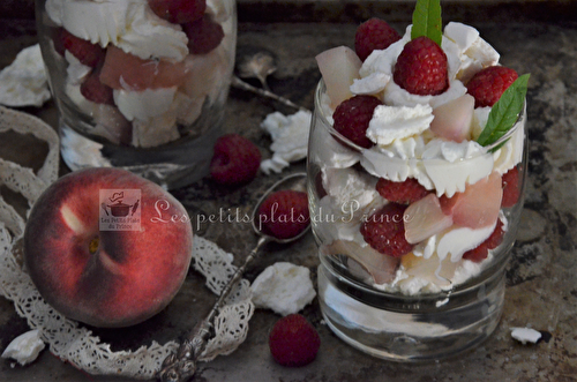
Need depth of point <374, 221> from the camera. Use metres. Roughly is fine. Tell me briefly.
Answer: About 0.41 m from the camera.
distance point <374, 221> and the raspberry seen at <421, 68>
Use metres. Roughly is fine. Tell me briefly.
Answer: approx 0.06 m
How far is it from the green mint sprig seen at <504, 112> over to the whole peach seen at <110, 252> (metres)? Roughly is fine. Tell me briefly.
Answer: Somewhere around 0.17 m.
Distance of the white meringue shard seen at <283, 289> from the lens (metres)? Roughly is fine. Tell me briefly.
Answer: 0.49 m.
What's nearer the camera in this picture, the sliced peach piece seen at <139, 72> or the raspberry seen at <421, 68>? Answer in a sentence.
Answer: The raspberry is in front.
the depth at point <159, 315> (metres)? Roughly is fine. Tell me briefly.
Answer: Roughly 0.48 m.
